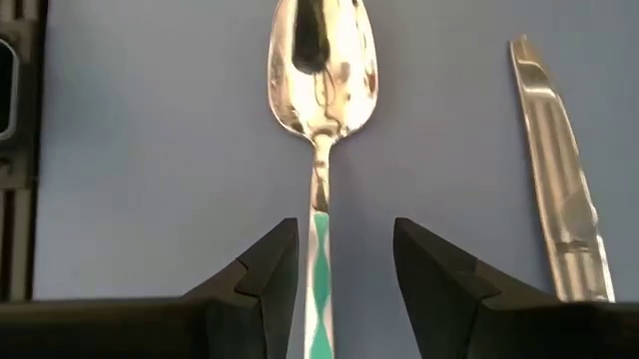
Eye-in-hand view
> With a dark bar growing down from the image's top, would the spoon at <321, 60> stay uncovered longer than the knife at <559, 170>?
No
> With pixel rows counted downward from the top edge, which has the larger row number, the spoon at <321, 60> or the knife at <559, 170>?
The knife
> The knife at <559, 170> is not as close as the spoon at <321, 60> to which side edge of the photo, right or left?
Left
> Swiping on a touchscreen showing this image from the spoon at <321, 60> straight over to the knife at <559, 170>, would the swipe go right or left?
Right
